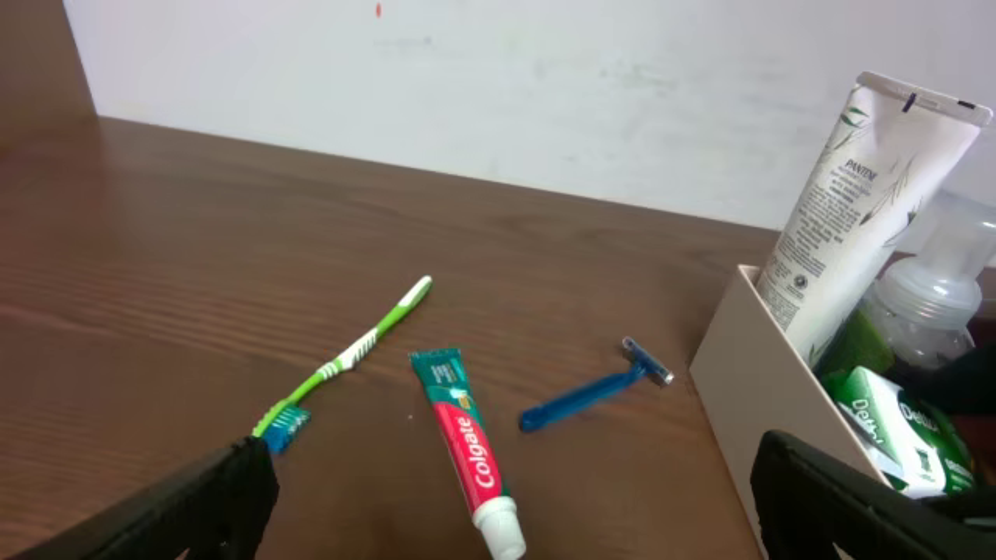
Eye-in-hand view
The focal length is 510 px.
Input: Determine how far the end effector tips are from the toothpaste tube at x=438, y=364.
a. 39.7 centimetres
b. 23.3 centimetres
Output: b. 23.3 centimetres
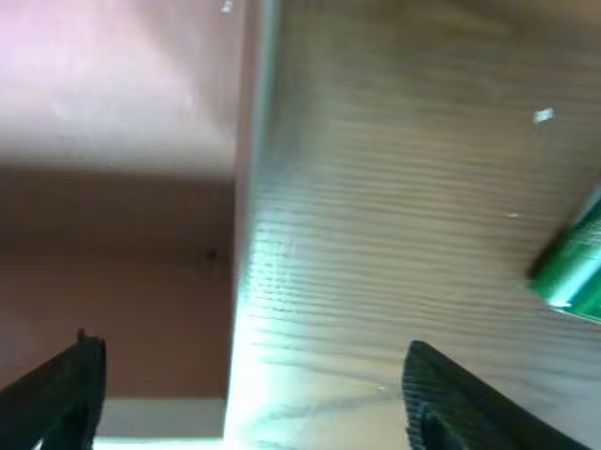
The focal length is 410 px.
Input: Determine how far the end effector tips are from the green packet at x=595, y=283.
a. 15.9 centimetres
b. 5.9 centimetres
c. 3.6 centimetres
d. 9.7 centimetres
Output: a. 15.9 centimetres
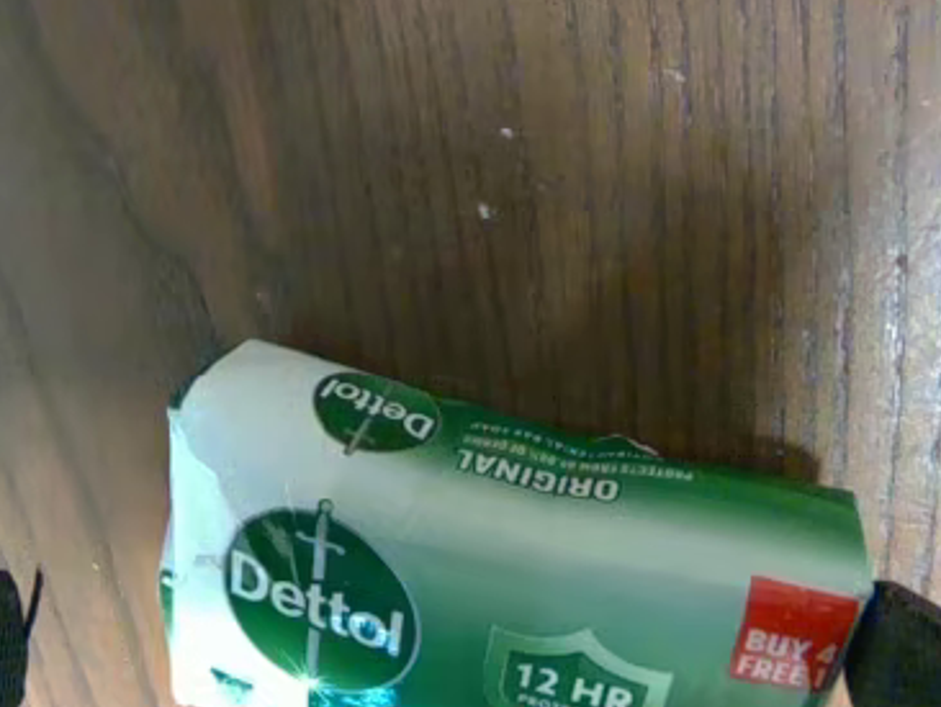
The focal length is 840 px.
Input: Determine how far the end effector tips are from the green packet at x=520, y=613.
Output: 1.1 centimetres
